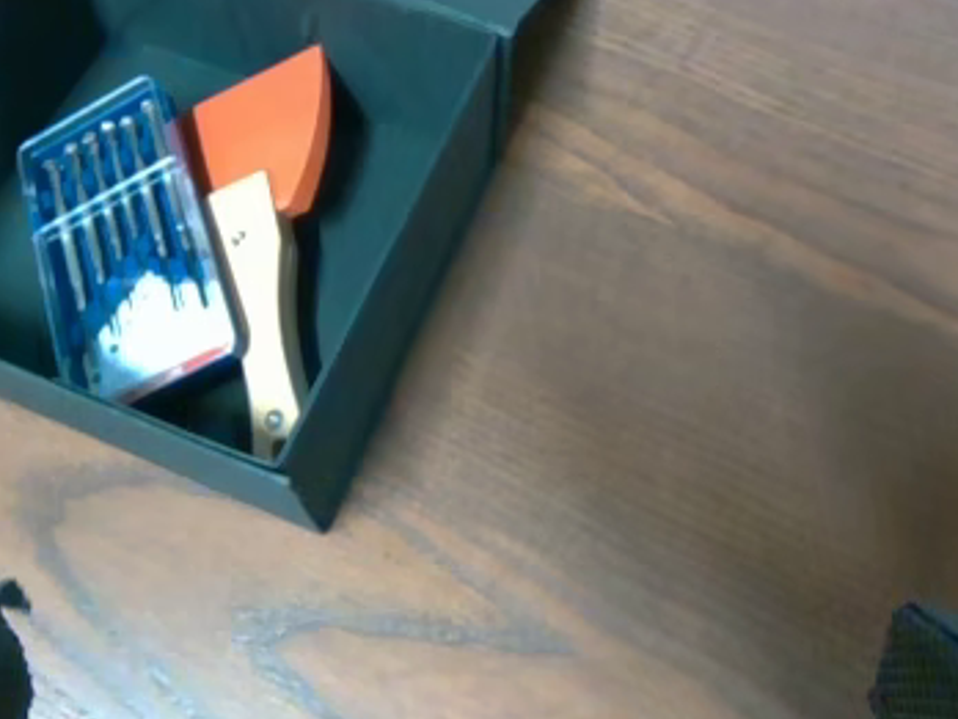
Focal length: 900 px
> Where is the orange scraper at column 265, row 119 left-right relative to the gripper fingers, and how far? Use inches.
3 inches to the left
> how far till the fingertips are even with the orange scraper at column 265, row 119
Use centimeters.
30 centimeters
